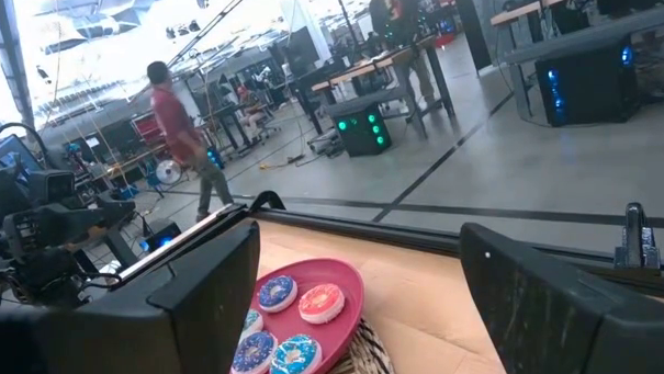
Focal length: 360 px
Which one is more distant from the lens: the point at [572, 145] or the point at [379, 82]?
1: the point at [379, 82]
2: the point at [572, 145]
=> 1
At what distance from the camera does the point at [62, 126] appear?
1: 391 cm
2: 102 cm
3: 200 cm
=> 1
Depth to the point at [345, 338], please.
1: 128 cm
2: 62 cm
3: 266 cm
4: 30 cm
=> 4
Given 30 cm, is the point at [41, 241] nearer the camera than that?
1: Yes
2: No
=> 2
what is distance of the point at [439, 40] to the camera
1: 382 cm
2: 205 cm
=> 1
Depth reading at the point at [282, 346]?
1: 33 cm
2: 8 cm
3: 69 cm
4: 16 cm
=> 1
How far is the point at [282, 346] from the point at [439, 40]?
1: 407 cm
2: 133 cm
3: 233 cm
4: 76 cm
=> 1
